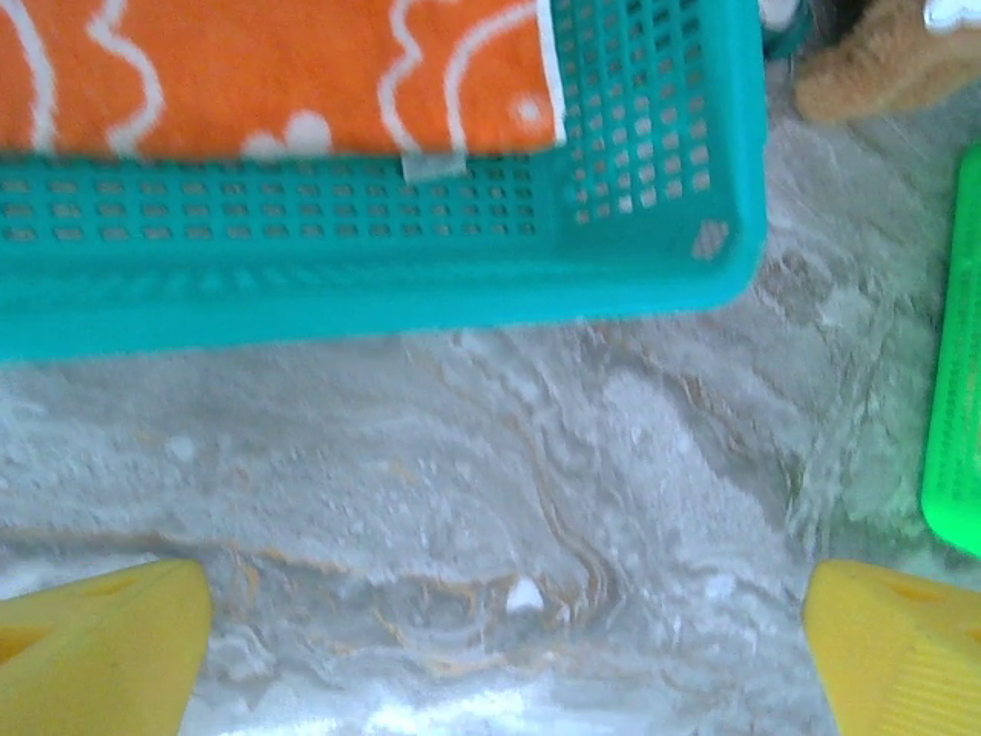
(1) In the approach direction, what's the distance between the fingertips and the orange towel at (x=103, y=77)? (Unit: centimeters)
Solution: 17.1 cm
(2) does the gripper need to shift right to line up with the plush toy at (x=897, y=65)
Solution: Yes
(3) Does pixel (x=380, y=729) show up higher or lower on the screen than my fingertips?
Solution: Lower
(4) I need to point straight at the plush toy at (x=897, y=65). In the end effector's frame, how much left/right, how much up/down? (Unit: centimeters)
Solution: 23.0 cm to the right; 8.2 cm up
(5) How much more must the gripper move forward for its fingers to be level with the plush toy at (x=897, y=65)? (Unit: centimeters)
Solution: 32.6 cm
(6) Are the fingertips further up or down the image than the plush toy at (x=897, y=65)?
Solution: Down
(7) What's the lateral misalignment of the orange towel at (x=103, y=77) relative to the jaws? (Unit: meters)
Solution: 0.147 m to the left
